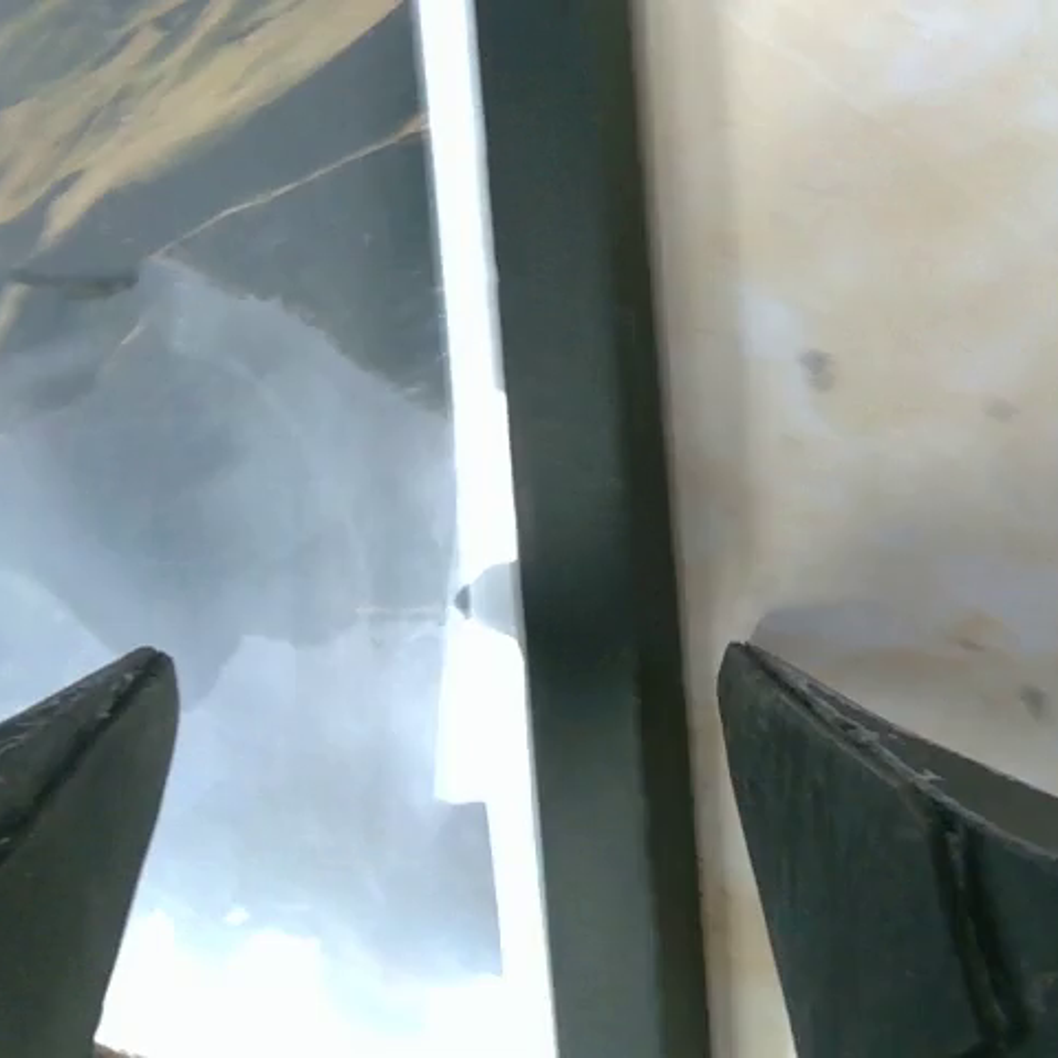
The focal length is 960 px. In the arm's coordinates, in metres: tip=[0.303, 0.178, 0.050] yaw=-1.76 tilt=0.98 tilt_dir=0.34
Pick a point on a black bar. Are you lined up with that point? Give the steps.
Black bar: pixel (600, 607)
Where the gripper would land if lowered straight down: (543, 641)
Error right in the picture ≈ 0.011 m
Error up in the picture ≈ 0.007 m
Picture right, in the arm's axes = (cos(yaw), sin(yaw)) = (cos(-1.76), sin(-1.76)) = (-0.188, -0.982)
Picture up, in the arm's axes = (-sin(yaw), cos(yaw)) = (0.982, -0.188)
Move = error right × picture right + error up × picture up = 0.011 × (-0.188, -0.982) + 0.007 × (0.982, -0.188) = (0.005, -0.012) m
Target = tip + move = (0.303, 0.178) + (0.005, -0.012) = (0.308, 0.166) m
Length of the move = √(0.005² + (-0.012)²) = 0.013 m
Lined up (within 0.02 m)? 0.013 < 0.02, so yes
